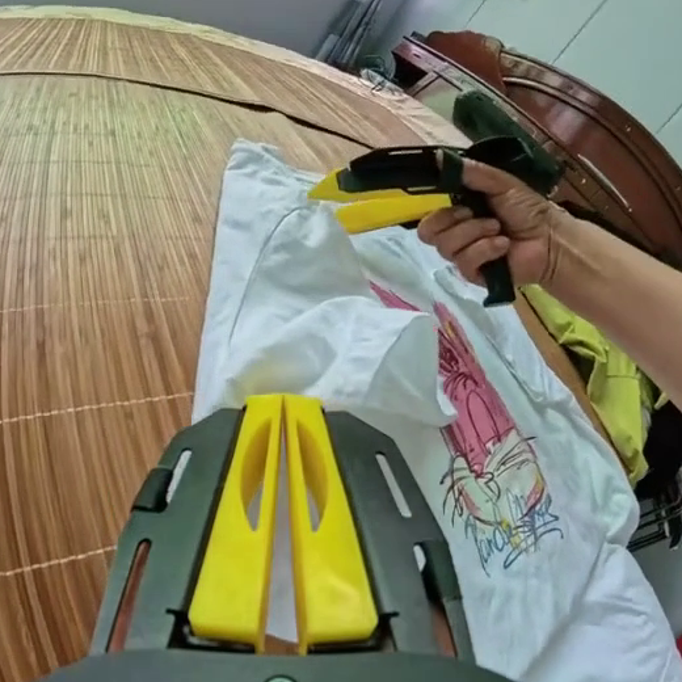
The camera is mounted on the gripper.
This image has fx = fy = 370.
The spot at pixel 558,332 and the spot at pixel 152,91: which one is nearer to the camera? The nearer one is the spot at pixel 152,91.
Which of the spot at pixel 196,582 and the spot at pixel 525,677 is the camera farther from? It's the spot at pixel 525,677.
Tell me the distance from the viewpoint to the spot at pixel 522,527. About 307 mm.
Tell me the distance from the viewpoint to the spot at pixel 398,106. Maybe 1652 mm.
How far off is the spot at pixel 200,269 from whoever took this picture? I'd estimate 284 mm.
What's the 3D distance the spot at pixel 152,91 to the spot at pixel 200,269? Straight line: 452 mm.
How much is the distance from the spot at pixel 522,527 to the spot at pixel 525,677? Estimated: 139 mm.
Straight-line distance, the spot at pixel 558,332 to the spot at pixel 196,582? The distance is about 833 mm.
